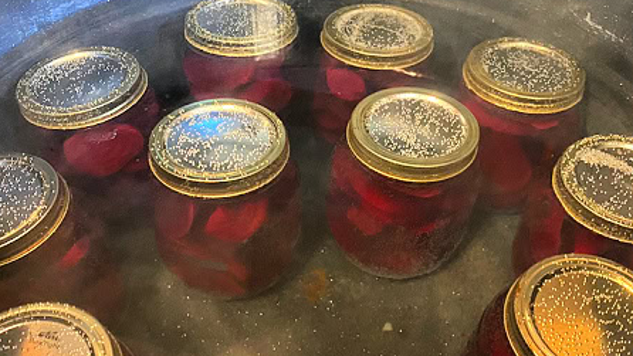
the jar of beets submerged in water at pixel (575, 341) camera range (mm): 400
the red beet slice at pixel (102, 149) max extent (mm): 40
